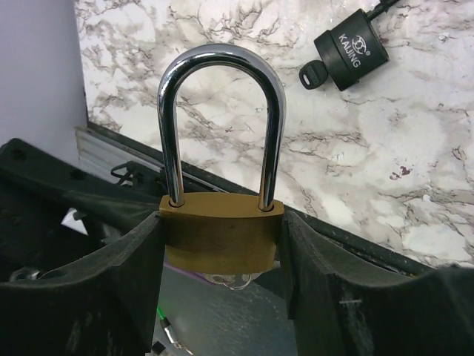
To be horizontally centred in the photo, the small black padlock seen at [351, 50] would need to move left.
Vertical direction in the photo, the silver shackle to the brass padlock seen at [219, 233]: down.
If the brass padlock seen at [219, 233] were picked up and set down at the small black padlock seen at [351, 50], it would have traveled across the image to the right.
The small black padlock seen at [351, 50], as compared with the silver shackle, is found further to the right in the image.
the small black padlock seen at [351, 50] is the destination; in depth from the camera, the brass padlock seen at [219, 233] goes farther
